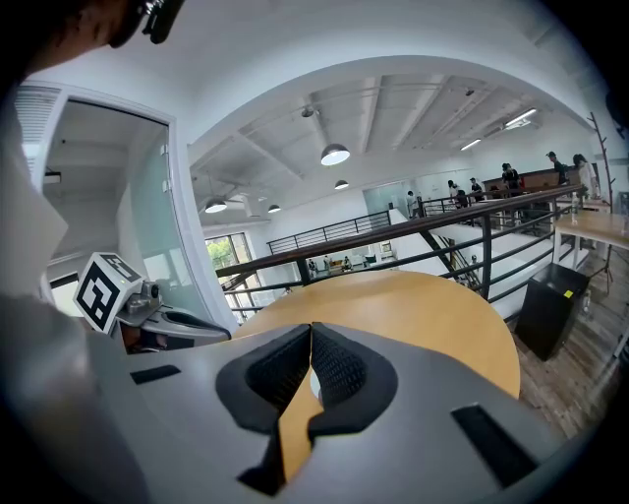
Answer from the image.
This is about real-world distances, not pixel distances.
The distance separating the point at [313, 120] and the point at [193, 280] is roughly 3.82 m.
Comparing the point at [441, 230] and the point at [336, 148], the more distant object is the point at [441, 230].
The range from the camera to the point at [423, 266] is 3.04 m.
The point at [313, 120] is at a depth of 2.82 m.
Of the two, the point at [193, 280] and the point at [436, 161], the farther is the point at [436, 161].
